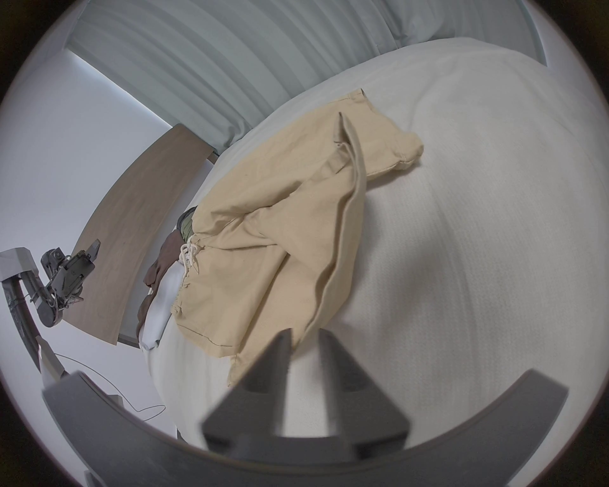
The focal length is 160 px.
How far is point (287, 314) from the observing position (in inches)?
5.39

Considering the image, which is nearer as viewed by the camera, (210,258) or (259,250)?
(259,250)

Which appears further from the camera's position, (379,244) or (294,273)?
(294,273)

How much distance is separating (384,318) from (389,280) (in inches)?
0.98

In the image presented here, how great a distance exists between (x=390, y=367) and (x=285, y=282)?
105 mm

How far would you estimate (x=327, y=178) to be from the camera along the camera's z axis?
11.4 centimetres

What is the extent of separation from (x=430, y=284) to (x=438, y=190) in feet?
0.24

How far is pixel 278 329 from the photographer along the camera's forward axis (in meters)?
0.14

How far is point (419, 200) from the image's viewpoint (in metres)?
0.11

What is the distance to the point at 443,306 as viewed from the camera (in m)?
0.07

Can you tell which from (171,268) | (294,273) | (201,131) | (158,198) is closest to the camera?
(294,273)

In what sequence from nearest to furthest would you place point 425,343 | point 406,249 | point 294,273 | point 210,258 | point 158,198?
point 425,343, point 406,249, point 294,273, point 210,258, point 158,198

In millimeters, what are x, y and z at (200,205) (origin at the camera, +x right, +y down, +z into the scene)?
(-241, -90, 342)

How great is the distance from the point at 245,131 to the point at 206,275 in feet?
4.02

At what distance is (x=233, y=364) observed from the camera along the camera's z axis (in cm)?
14.2

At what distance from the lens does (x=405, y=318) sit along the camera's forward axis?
0.08 metres

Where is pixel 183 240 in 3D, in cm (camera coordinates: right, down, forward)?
(-36.7, -1.1, 43.6)

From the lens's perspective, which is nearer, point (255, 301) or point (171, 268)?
point (255, 301)

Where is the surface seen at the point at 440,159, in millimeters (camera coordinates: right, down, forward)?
(121, -75, 108)

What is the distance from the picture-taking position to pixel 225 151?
1130 millimetres

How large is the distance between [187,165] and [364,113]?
127.3 cm

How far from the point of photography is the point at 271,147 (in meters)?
0.25

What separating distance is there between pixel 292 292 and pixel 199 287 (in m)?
0.22
